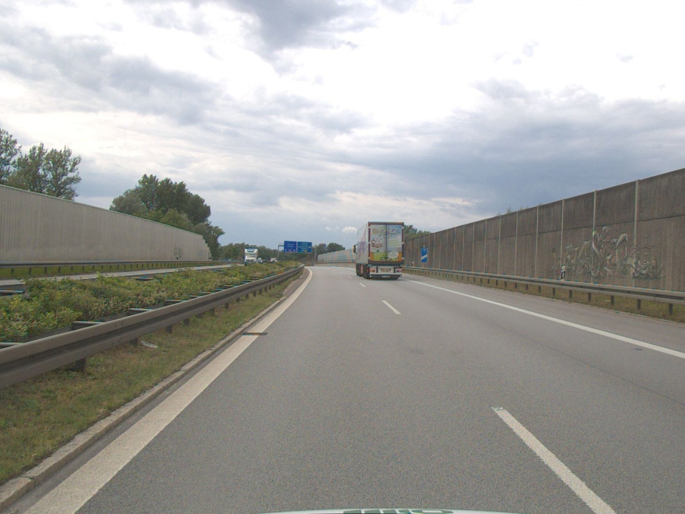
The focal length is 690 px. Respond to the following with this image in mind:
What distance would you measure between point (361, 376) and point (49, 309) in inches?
151

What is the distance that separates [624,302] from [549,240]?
11.9 meters

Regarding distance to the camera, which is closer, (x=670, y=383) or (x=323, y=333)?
(x=670, y=383)

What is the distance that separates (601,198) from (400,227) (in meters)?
21.8

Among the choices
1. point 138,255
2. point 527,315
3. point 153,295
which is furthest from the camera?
point 138,255

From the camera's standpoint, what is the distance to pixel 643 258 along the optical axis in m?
24.0

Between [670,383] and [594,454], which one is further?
[670,383]

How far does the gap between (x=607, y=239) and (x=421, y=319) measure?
13.0m

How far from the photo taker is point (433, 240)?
73.7 meters

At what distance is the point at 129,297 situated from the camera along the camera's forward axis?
10.6 metres

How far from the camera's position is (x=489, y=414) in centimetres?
685

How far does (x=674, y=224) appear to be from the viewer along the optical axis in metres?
21.8

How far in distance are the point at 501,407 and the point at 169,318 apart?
5.47 m

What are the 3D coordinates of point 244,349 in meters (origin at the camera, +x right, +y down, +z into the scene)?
(-1.64, 1.48, 11.66)

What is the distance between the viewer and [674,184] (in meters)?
21.9

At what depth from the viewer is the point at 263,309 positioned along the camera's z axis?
1893 centimetres

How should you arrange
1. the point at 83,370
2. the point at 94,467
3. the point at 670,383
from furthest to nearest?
1. the point at 670,383
2. the point at 83,370
3. the point at 94,467

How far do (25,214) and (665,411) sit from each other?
38.6 metres

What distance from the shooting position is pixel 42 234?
136ft

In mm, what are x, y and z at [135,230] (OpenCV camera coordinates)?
(-18813, -2319, 63484)

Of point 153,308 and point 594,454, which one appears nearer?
point 594,454

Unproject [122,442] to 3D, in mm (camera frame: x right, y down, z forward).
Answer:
(-1832, 1474, 5820)

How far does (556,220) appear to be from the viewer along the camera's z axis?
110ft
